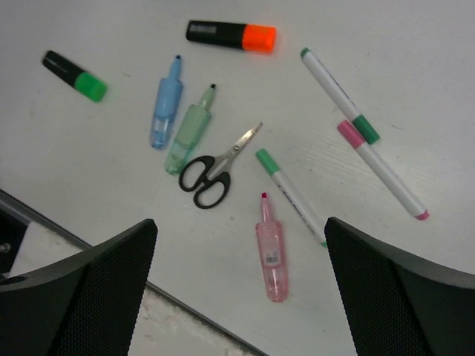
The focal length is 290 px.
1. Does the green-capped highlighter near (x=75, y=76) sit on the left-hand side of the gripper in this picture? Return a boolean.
True
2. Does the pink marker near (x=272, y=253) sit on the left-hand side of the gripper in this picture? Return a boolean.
False
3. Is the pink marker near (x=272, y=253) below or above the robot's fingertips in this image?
Below
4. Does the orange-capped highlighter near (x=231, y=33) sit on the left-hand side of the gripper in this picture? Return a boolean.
True
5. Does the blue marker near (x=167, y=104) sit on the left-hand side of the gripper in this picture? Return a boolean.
True
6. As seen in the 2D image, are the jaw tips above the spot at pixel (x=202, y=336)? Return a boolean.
True
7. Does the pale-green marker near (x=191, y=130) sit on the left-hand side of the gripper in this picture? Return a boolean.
True
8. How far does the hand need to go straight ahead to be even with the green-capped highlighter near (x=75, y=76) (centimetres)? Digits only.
25.4
